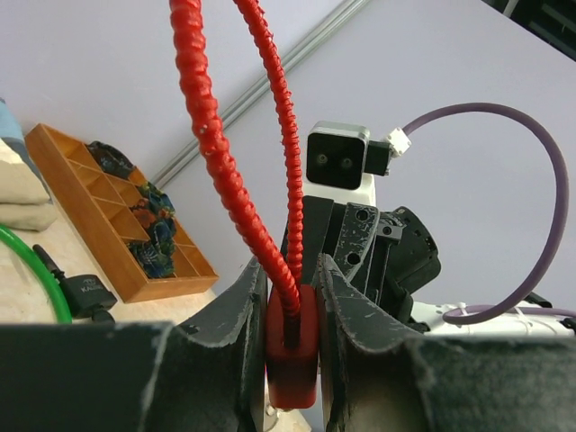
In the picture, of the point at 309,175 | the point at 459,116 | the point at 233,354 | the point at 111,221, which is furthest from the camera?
the point at 459,116

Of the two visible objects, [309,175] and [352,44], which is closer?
[309,175]

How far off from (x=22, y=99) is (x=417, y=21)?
858 millimetres

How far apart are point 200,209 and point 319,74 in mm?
464

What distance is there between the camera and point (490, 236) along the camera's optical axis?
0.735 meters

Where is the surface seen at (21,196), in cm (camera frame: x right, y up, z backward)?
(-33.1, 2.4, -42.4)

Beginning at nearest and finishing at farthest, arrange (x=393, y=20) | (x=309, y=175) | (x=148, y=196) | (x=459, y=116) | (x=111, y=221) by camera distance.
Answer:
(x=309, y=175) → (x=111, y=221) → (x=148, y=196) → (x=459, y=116) → (x=393, y=20)

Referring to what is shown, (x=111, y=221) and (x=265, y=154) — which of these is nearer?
(x=111, y=221)

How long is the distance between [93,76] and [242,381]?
27.71 inches

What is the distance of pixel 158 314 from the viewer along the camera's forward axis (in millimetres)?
561

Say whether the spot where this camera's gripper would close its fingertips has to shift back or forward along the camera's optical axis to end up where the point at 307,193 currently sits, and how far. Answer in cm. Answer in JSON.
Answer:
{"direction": "forward", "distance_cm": 11.6}

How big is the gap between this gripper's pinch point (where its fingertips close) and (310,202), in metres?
0.089

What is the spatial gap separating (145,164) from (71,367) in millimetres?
923

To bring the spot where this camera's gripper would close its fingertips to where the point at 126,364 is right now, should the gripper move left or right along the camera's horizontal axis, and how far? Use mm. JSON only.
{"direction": "left", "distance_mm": 17}

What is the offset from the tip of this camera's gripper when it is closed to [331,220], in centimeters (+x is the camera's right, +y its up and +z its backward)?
(2.4, 1.6, -8.0)

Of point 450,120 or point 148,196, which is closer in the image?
point 148,196

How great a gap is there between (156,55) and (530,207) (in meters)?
0.812

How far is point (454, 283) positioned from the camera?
733mm

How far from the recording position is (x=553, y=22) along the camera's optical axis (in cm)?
210.9

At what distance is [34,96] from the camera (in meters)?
0.575

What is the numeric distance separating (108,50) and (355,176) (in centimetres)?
55.9

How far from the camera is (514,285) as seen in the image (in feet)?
2.319

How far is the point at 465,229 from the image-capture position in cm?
75.0

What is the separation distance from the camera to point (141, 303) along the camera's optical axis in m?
0.547

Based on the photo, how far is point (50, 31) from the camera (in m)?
0.519

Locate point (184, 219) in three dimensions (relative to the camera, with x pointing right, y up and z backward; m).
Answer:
(-0.281, -0.007, -0.917)

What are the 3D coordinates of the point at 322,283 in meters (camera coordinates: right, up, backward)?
(0.009, -0.020, -0.108)
